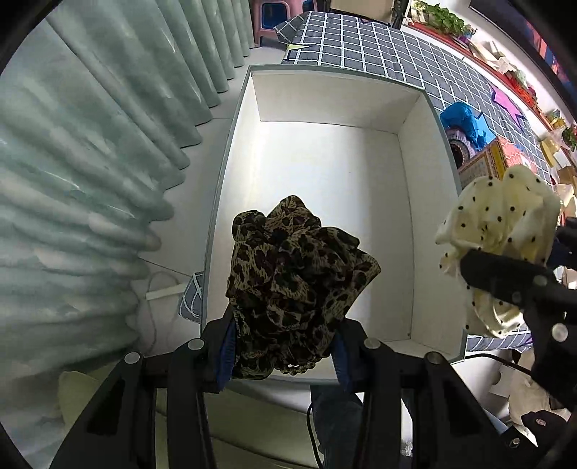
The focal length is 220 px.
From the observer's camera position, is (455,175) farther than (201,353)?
Yes

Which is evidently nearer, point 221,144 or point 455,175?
point 455,175

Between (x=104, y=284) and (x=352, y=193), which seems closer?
(x=352, y=193)

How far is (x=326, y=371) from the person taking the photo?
5.53 inches

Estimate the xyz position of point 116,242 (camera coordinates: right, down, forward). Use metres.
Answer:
(-0.568, -0.013, 0.600)

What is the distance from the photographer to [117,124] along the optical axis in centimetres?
42.8

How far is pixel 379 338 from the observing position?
0.704 feet

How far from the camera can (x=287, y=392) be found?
2.210 ft

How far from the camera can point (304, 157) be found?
25.9cm

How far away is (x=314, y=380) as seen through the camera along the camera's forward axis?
0.127m

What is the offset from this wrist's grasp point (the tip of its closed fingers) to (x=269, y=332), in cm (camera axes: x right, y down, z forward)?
(-0.6, 0.3, -3.9)

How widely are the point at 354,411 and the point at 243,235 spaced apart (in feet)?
1.420

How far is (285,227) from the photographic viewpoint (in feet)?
0.337

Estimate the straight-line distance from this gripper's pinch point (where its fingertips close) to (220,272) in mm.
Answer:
59

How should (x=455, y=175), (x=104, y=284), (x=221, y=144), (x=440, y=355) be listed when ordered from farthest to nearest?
(x=221, y=144) → (x=104, y=284) → (x=455, y=175) → (x=440, y=355)

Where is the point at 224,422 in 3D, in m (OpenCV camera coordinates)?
(-0.177, 0.531, 0.494)

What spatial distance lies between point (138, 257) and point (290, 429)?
86.6cm

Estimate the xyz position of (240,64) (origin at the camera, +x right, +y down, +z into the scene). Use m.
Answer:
(-0.252, -1.086, 0.978)

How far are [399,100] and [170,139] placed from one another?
80.1 centimetres

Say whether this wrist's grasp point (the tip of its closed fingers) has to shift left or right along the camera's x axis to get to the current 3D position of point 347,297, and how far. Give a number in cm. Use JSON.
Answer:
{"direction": "right", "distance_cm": 2.8}

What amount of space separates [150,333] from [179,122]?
883mm

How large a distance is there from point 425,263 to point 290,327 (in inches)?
7.53

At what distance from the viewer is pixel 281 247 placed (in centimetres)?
9.3

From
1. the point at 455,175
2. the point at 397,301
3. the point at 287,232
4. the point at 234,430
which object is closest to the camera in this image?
the point at 287,232

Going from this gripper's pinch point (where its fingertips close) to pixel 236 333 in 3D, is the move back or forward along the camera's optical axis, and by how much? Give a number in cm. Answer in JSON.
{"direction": "back", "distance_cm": 3.8}

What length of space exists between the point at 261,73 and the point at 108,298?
82.8 centimetres

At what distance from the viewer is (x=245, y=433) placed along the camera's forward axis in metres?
0.478
